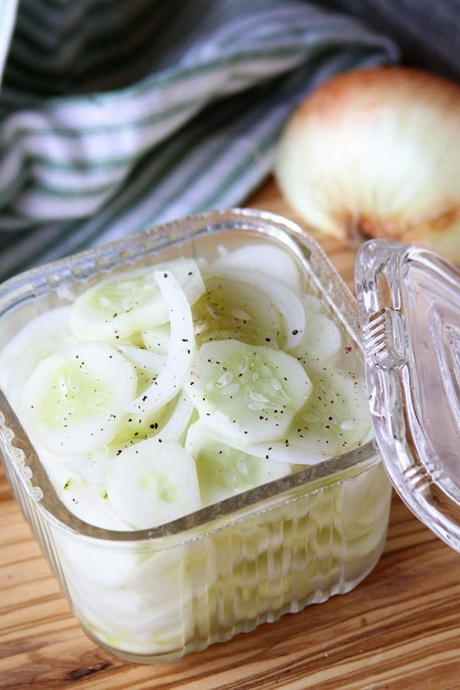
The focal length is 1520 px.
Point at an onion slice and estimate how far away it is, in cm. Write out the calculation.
Position in the image: (176, 347)
Endpoints: (158, 409), (172, 274)
Size in the image = sqrt((172 - 158)^2 + (409 - 274)^2) = 136 px
True size: about 4.6 cm
Depth = focal length * true size / size in the image = 1520 * 4.6 / 136 = 51.4 cm
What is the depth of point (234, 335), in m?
0.536
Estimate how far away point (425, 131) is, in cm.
66.3
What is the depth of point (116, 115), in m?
0.675
